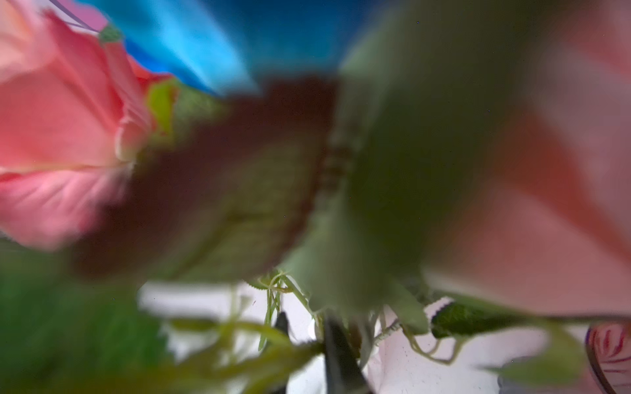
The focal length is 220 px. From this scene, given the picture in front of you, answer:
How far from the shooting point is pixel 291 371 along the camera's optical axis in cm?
7.0

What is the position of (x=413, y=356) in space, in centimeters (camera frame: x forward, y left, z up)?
(37.5, -19.0, -25.6)

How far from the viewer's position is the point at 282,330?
0.309 ft

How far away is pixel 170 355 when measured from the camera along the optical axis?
2.45 inches

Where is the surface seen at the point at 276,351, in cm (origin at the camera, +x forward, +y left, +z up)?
(7.1, 0.8, -4.7)

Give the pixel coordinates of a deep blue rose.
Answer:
[204,41]

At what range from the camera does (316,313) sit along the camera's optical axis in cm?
9.9

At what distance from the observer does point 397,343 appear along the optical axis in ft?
1.287

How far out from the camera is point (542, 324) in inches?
3.44

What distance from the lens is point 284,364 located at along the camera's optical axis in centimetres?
6.8

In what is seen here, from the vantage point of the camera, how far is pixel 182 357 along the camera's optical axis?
6.3 cm
